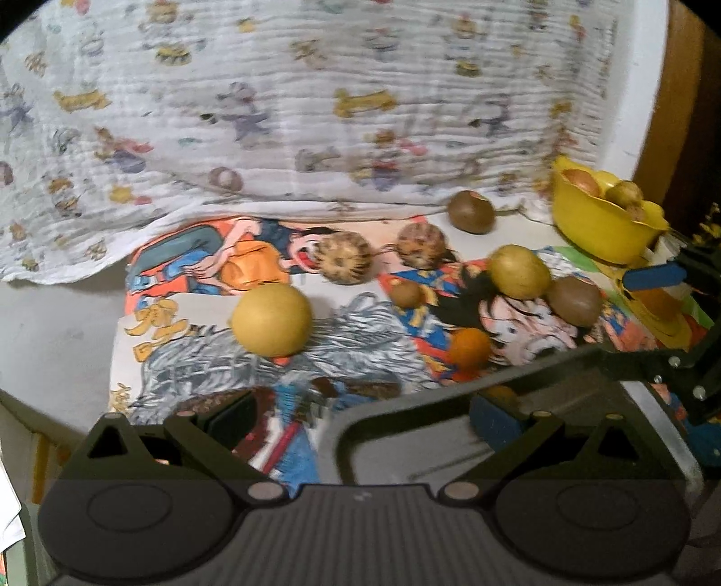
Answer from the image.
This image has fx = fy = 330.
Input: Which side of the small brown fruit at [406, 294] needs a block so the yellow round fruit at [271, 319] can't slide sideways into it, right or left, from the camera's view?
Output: left
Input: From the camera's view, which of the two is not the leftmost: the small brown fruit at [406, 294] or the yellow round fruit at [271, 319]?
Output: the small brown fruit
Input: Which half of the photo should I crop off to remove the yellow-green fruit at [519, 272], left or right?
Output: right
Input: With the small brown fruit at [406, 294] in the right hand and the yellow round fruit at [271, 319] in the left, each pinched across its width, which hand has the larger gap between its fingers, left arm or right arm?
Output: left arm
